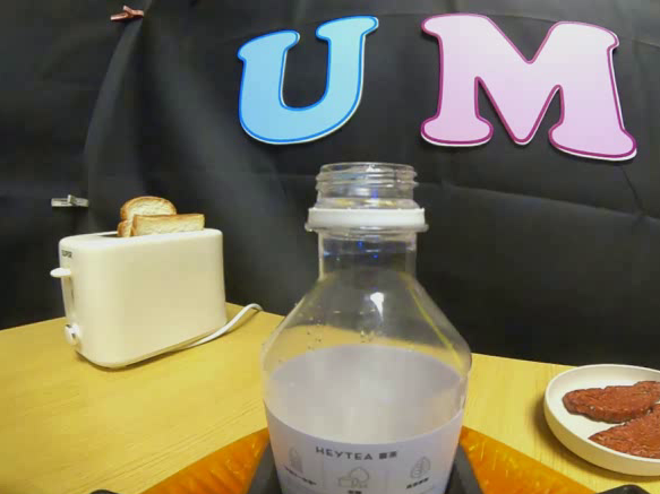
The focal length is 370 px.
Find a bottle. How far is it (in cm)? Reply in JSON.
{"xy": [367, 354], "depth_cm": 8.9}
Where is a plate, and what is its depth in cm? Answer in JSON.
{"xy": [628, 373], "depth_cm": 32.0}
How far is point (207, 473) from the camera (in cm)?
9.7
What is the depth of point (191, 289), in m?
0.423
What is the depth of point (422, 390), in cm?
9.0
